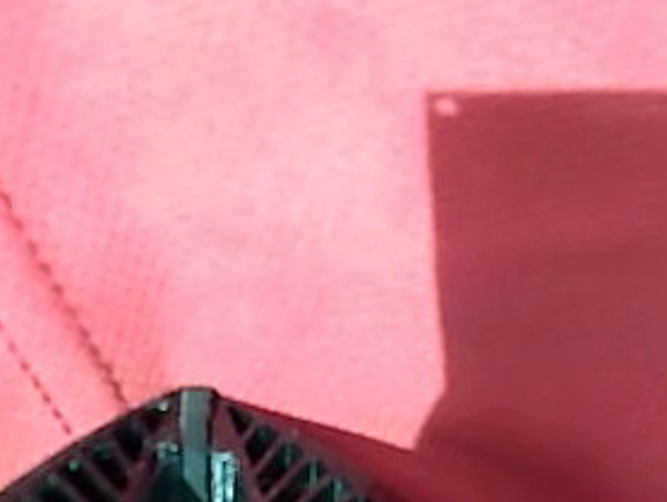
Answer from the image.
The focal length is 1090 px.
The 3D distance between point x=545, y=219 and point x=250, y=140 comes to 32 mm.
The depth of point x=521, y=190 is 113 mm.
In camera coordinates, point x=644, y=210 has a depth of 115 mm.
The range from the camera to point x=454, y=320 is 118 mm.
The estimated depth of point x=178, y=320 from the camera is 114 mm.
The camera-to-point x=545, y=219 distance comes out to 114 mm.
